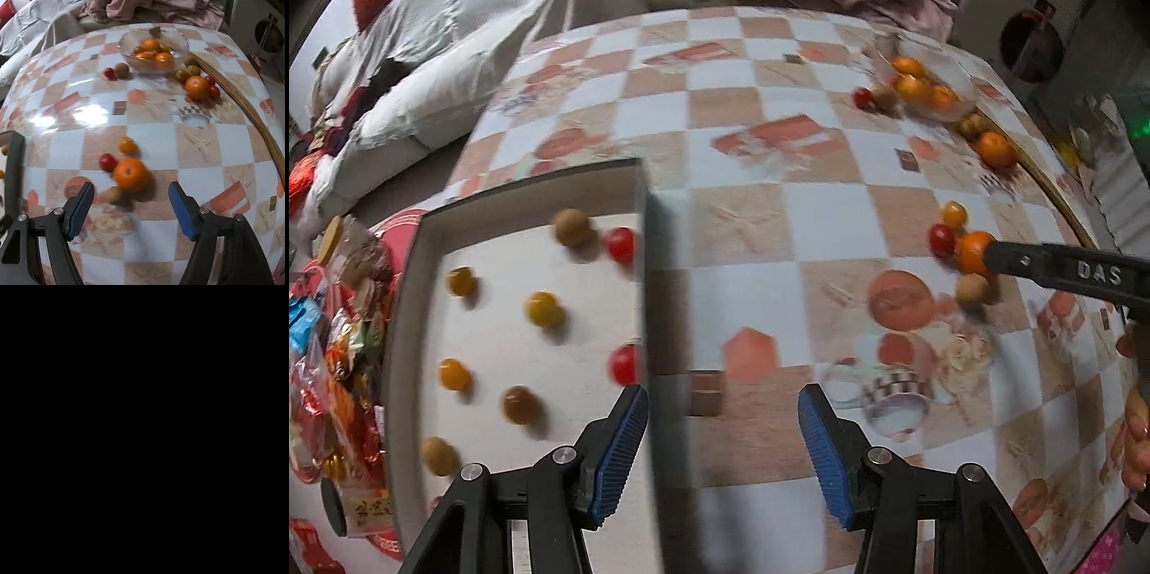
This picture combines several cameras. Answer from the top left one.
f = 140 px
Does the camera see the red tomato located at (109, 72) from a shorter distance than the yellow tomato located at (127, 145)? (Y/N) N
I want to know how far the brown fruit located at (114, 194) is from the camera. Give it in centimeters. 13.7 cm
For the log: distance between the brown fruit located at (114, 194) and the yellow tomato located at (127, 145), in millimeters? 59 mm
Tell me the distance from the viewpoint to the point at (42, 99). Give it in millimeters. 229 mm
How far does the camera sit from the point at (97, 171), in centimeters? 16.9 cm
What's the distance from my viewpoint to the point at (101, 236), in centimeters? 13.9 cm
